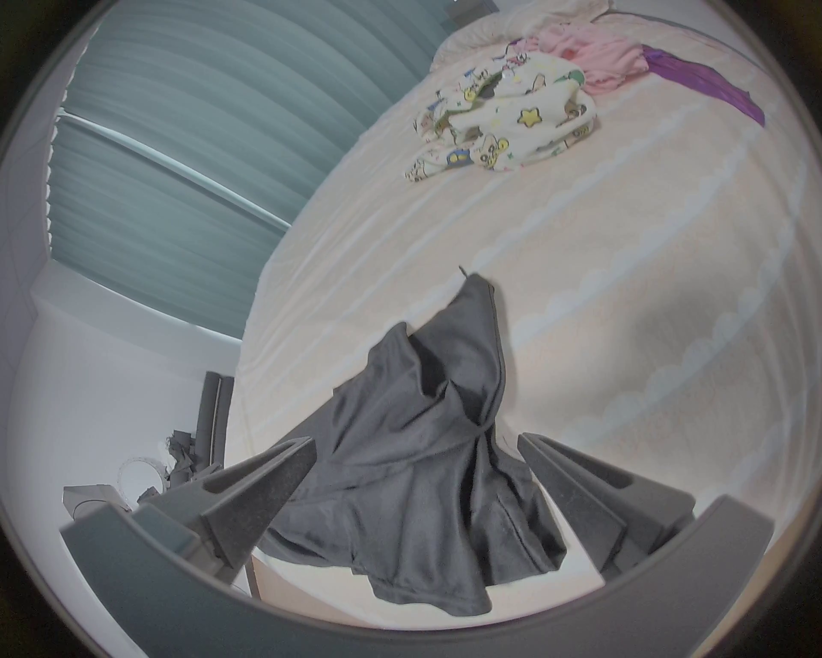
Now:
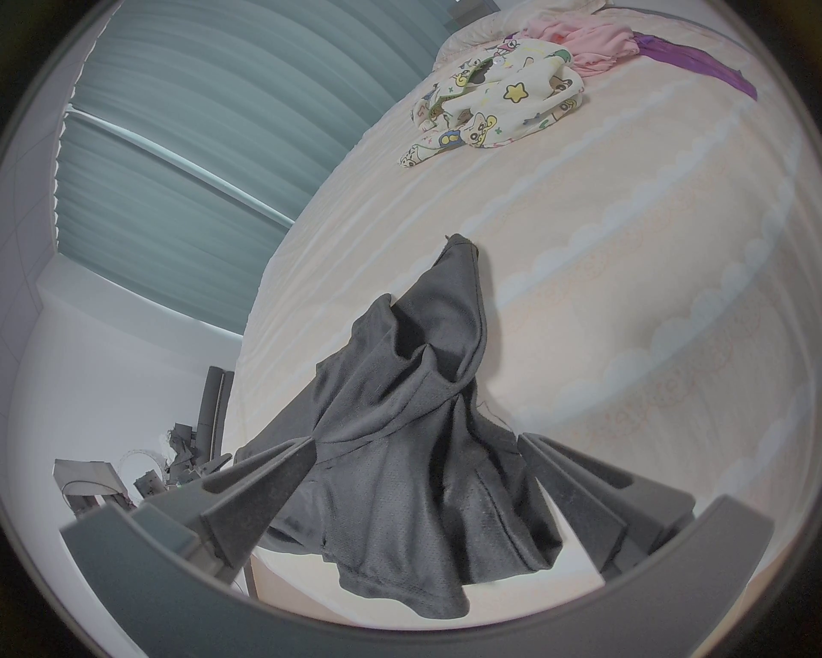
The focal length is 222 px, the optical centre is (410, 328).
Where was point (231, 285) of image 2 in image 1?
[227, 289]
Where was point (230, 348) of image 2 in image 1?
[227, 352]
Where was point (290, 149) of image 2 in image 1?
[284, 151]
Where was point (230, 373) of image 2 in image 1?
[228, 379]
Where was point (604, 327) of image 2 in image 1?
[608, 372]
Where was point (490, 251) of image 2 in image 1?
[504, 287]
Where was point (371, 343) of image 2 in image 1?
[390, 372]
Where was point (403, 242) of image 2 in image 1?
[414, 267]
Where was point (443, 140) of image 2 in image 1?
[451, 158]
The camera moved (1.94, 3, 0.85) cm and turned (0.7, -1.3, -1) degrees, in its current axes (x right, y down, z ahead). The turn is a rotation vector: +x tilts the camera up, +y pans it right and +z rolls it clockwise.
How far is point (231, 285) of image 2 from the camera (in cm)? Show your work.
In image 1: (227, 289)
Lens distortion: too large to triangulate
Depth by eye ≈ 165.4 cm
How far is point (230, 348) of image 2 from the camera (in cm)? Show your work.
In image 1: (227, 352)
Lens distortion: too large to triangulate
Depth by eye ≈ 202.1 cm
